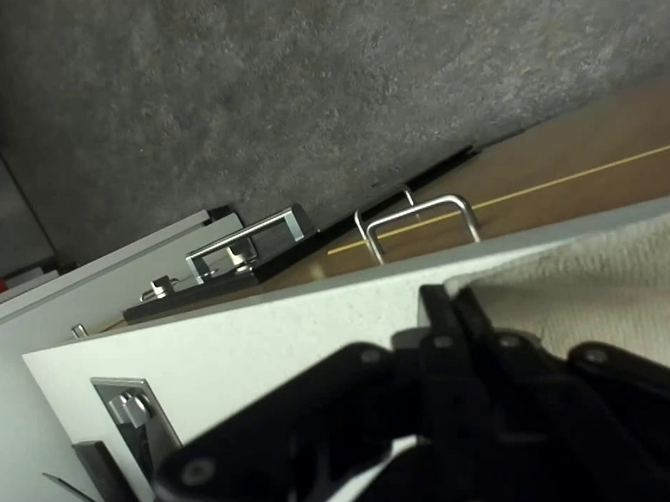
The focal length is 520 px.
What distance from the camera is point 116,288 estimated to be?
66.70 inches

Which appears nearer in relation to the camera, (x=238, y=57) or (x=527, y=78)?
(x=527, y=78)

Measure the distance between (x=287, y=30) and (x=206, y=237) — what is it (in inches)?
35.62

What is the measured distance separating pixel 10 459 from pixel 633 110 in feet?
4.781

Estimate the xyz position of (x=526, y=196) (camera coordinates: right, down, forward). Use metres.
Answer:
(0.149, -0.042, 0.403)

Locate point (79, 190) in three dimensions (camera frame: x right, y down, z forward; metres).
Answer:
(-1.706, -0.406, 3.522)

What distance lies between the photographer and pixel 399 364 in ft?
0.412

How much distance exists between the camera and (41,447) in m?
1.303

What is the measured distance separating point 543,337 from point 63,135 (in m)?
3.620

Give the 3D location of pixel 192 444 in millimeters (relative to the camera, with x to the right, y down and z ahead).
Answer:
(-25, 35, 94)

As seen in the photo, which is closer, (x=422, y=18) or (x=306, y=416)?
(x=306, y=416)

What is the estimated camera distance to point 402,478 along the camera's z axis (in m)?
0.086

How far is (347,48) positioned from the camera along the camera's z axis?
145.8 cm

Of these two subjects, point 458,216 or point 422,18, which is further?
point 422,18

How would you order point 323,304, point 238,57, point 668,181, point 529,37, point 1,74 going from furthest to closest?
1. point 1,74
2. point 238,57
3. point 529,37
4. point 323,304
5. point 668,181

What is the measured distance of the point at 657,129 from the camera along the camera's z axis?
16.25 inches

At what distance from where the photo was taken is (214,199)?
91.55 inches

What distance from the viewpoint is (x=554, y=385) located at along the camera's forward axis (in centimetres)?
10.1

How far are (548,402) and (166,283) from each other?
1.096 meters

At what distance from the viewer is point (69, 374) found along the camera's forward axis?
1113 millimetres

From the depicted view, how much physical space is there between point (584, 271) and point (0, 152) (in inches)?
204.39

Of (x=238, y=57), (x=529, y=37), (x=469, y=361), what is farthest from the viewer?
(x=238, y=57)

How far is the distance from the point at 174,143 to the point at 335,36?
1141mm
